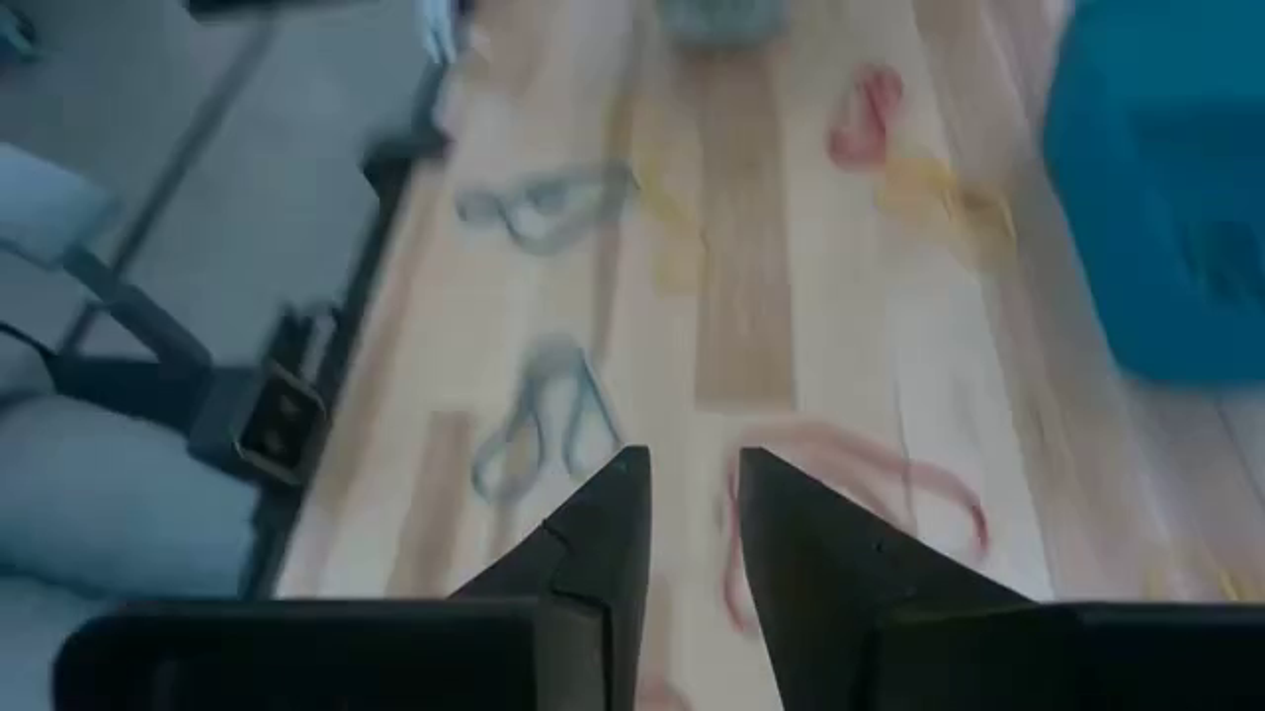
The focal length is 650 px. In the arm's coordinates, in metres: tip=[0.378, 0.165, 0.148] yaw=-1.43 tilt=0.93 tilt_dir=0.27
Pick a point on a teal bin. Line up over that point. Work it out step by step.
Teal bin: at (1157, 91)
Going straight down, the gripper lands at: (737, 633)
Error right in the image ≈ 0.215 m
Error up in the image ≈ 0.223 m
Image right, in the arm's axes = (cos(yaw), sin(yaw)) = (cos(-1.43), sin(-1.43)) = (0.140, -0.990)
Image up, in the arm's axes = (-sin(yaw), cos(yaw)) = (0.990, 0.140)
Move = error right · image right + error up · image up = 0.215 · (0.140, -0.990) + 0.223 · (0.990, 0.140) = (0.251, -0.182) m
New position = tip + move = (0.378, 0.165) + (0.251, -0.182) = (0.629, -0.017) m
Distance to move = √(0.251² + (-0.182)²) = 0.310 m
Lined up already (within 0.02 m)? 0.310 ≥ 0.02, so no
